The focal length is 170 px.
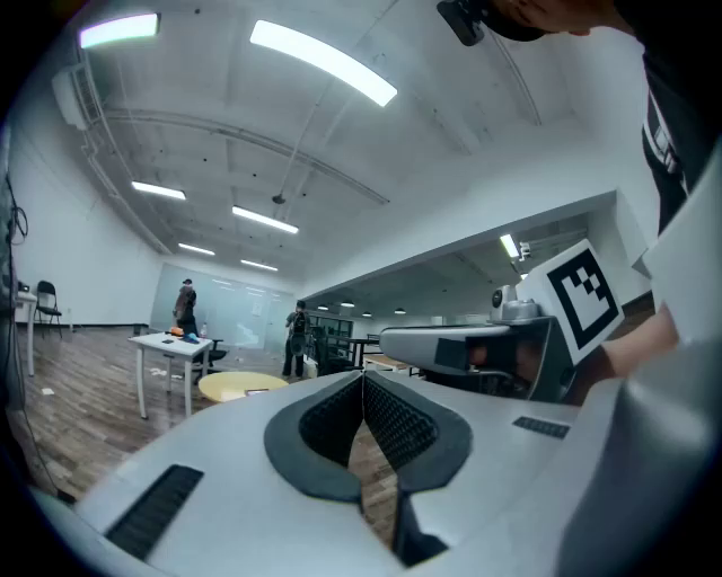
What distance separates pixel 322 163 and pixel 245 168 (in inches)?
58.02

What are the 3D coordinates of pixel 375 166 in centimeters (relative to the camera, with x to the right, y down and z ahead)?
(19.8, -193.7, 234.4)

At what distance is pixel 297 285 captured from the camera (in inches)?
215.61

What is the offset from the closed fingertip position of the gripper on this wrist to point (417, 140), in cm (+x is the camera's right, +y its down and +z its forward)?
(75.7, -210.9, 174.0)

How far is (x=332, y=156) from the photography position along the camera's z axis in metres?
2.19

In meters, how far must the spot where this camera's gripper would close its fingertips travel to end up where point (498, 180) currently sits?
2.25

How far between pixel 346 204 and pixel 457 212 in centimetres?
226.9

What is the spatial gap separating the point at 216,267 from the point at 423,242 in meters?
6.21

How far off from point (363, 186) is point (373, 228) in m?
0.76

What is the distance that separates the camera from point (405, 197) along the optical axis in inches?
97.72

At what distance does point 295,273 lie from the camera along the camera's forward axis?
220.72 inches

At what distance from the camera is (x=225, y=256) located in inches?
190.80

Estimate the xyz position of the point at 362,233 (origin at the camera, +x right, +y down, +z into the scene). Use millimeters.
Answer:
(4, -1092, 3281)

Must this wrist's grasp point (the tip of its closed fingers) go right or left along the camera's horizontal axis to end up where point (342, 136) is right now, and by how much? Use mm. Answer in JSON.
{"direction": "left", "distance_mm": 286}

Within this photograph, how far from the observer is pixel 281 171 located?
249.4 centimetres

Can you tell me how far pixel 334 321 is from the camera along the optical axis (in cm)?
539.0

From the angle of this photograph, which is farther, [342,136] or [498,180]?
[342,136]

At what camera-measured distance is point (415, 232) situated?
7.247 feet

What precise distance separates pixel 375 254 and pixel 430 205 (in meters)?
1.18

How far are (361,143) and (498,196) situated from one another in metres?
1.91

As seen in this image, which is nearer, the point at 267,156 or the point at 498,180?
the point at 498,180

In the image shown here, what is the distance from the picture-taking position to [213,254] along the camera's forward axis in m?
4.66

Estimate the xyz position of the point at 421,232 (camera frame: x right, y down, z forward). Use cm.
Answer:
(78.0, -74.7, 213.5)
